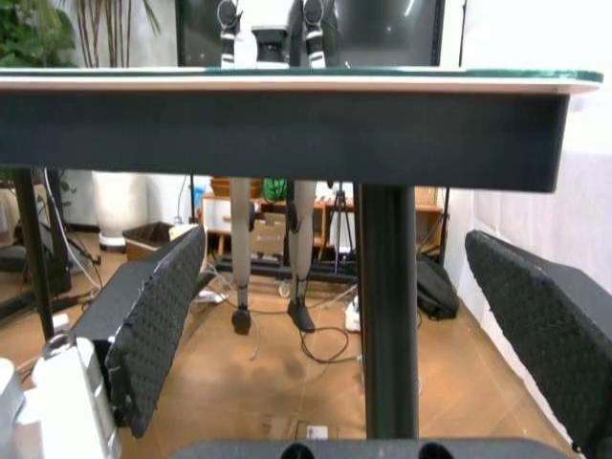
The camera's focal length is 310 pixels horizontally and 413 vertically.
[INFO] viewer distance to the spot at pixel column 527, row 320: 9.2 cm
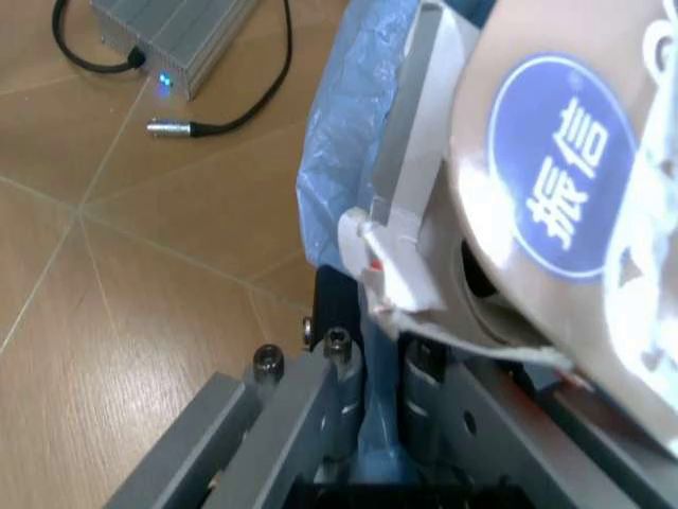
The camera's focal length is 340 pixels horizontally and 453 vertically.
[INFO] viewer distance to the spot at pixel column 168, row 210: 41.7 cm
